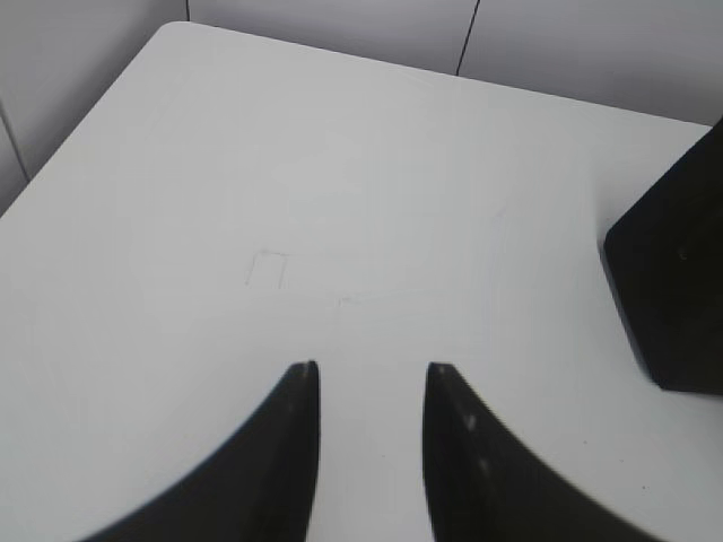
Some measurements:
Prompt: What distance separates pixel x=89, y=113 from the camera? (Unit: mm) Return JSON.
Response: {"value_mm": 555}

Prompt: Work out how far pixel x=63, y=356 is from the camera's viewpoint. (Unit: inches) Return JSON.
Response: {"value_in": 15.0}

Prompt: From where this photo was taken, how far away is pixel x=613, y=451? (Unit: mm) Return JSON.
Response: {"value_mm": 384}

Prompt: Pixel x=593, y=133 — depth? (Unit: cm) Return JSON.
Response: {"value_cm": 64.9}

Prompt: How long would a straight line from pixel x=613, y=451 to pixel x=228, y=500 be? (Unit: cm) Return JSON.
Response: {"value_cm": 38.2}

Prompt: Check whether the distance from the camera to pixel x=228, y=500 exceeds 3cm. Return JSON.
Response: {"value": true}

